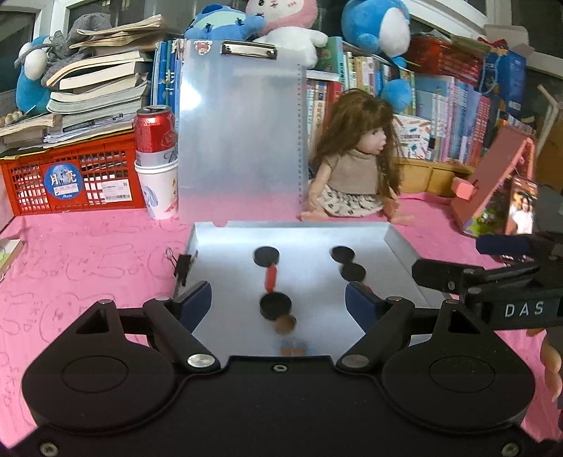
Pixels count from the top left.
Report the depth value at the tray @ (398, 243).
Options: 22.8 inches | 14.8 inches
14.8 inches

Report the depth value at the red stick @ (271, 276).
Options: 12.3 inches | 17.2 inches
12.3 inches

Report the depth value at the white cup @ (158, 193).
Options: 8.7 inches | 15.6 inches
15.6 inches

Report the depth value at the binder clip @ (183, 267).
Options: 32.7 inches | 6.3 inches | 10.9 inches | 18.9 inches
10.9 inches

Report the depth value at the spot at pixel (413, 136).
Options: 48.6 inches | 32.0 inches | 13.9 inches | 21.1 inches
21.1 inches

